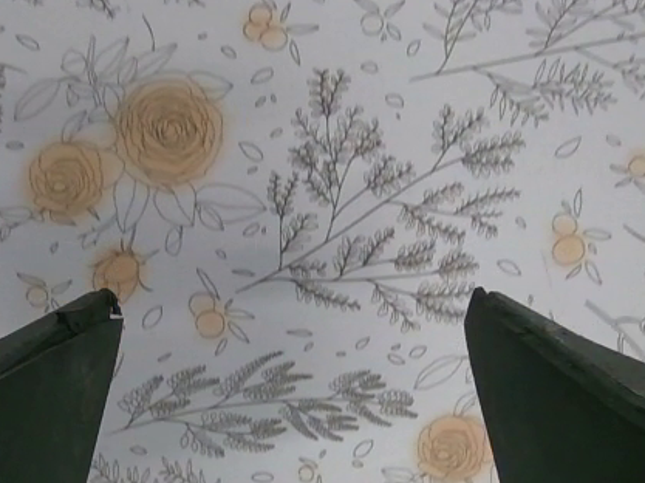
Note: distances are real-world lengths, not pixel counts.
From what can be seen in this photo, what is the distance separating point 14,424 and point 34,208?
0.451 feet

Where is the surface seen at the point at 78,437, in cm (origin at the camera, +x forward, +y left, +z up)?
(12.1, 5.0, -4.0)

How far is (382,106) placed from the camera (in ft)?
0.737

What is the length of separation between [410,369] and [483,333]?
3.79 inches

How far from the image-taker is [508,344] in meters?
0.121

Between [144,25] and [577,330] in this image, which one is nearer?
[144,25]

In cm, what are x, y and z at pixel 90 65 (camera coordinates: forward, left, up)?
(21.4, 8.4, 6.3)

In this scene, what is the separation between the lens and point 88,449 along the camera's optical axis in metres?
0.128

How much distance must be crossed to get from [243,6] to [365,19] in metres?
0.045

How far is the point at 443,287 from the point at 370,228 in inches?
1.39

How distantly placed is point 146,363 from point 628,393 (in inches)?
6.93

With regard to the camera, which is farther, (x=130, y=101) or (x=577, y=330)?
(x=577, y=330)

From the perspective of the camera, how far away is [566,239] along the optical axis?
0.767 feet

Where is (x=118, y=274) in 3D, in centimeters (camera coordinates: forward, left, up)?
(21.8, 7.4, -1.2)

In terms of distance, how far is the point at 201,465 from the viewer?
0.736 feet

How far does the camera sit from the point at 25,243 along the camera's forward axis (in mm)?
214

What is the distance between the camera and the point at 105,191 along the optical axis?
0.710 feet

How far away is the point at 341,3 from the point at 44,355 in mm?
167

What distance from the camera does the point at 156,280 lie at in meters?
0.220

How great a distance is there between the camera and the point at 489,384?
13.3cm
